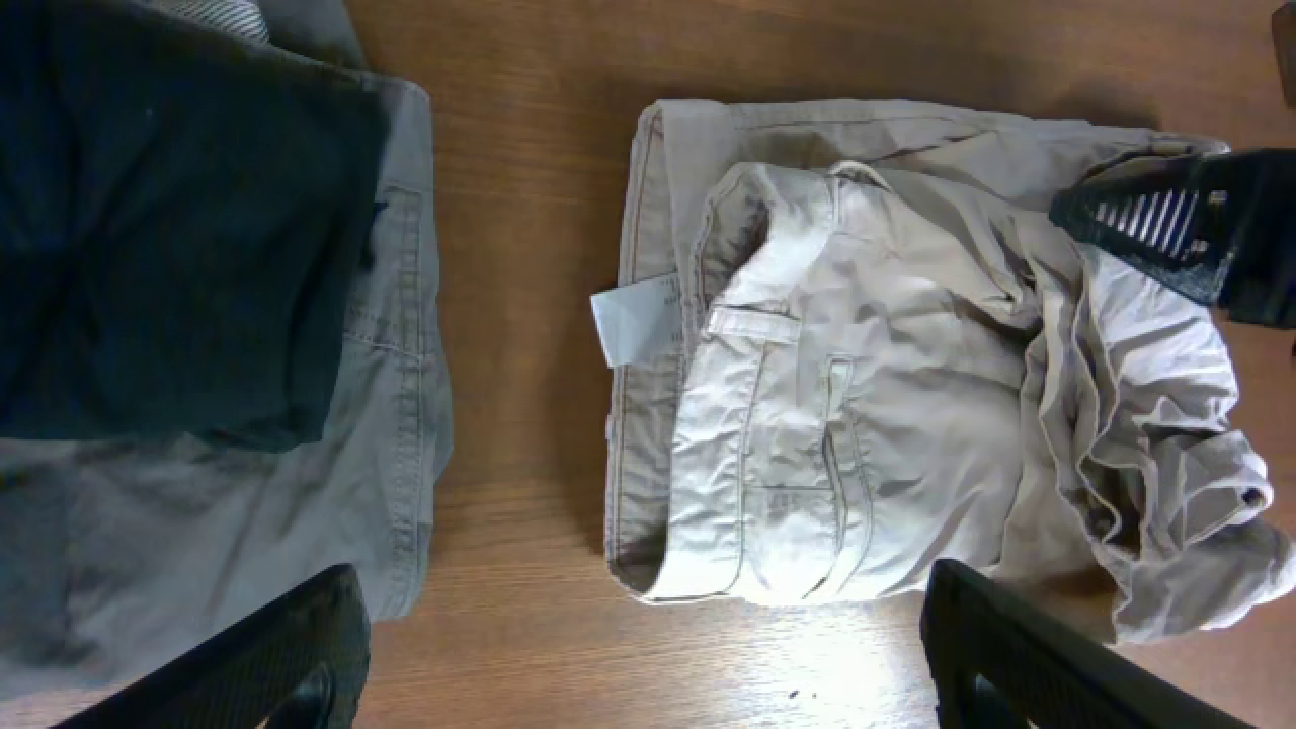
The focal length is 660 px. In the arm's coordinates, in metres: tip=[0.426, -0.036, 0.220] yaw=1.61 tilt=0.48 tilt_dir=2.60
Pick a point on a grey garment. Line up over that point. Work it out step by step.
Grey garment: pixel (165, 533)
Going straight down, the gripper lands at: (515, 409)
Offset right in the image ~ -0.125 m
Offset up in the image ~ -0.033 m
Image right, in the arm's axes = (cos(yaw), sin(yaw)) = (cos(1.61), sin(1.61)) = (-0.039, 0.999)
Image up, in the arm's axes = (-sin(yaw), cos(yaw)) = (-0.999, -0.039)
Move = offset right * image right + offset up * image up = -0.125 * (-0.039, 0.999) + (-0.033) * (-0.999, -0.039) = (0.038, -0.124) m
New position = tip + move = (0.426, -0.036) + (0.038, -0.124) = (0.464, -0.160) m
Distance to move = sqrt(0.038**2 + (-0.124)**2) = 0.130 m
Already lined up (within 0.02 m)? 0.130 >= 0.02, so no
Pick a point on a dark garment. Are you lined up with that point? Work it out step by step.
Dark garment: pixel (191, 148)
Going straight down, the gripper lands at: (515, 409)
Offset right in the image ~ -0.106 m
Offset up in the image ~ 0.094 m
Image right, in the arm's axes = (cos(yaw), sin(yaw)) = (cos(1.61), sin(1.61)) = (-0.039, 0.999)
Image up, in the arm's axes = (-sin(yaw), cos(yaw)) = (-0.999, -0.039)
Move = offset right * image right + offset up * image up = -0.106 * (-0.039, 0.999) + 0.094 * (-0.999, -0.039) = (-0.090, -0.110) m
New position = tip + move = (0.426, -0.036) + (-0.090, -0.110) = (0.336, -0.146) m
Distance to move = sqrt((-0.090)**2 + (-0.110)**2) = 0.142 m
Lined up (within 0.02 m)? 0.142 >= 0.02, so no
